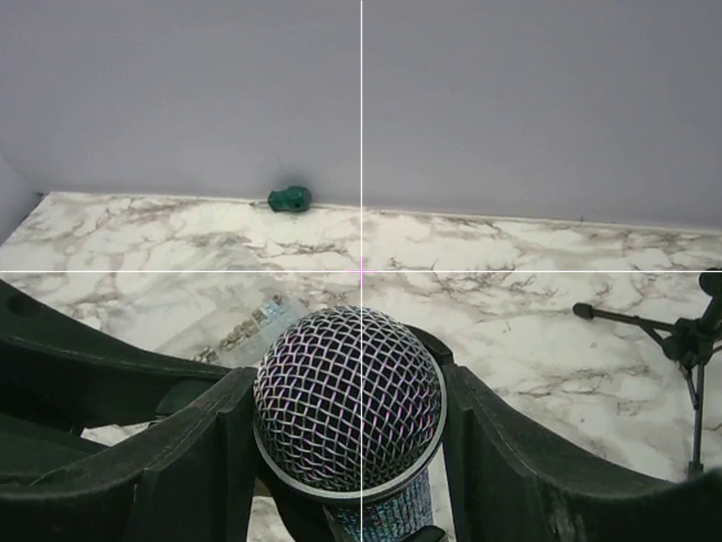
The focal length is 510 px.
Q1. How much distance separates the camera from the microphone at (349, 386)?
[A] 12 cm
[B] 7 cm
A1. A

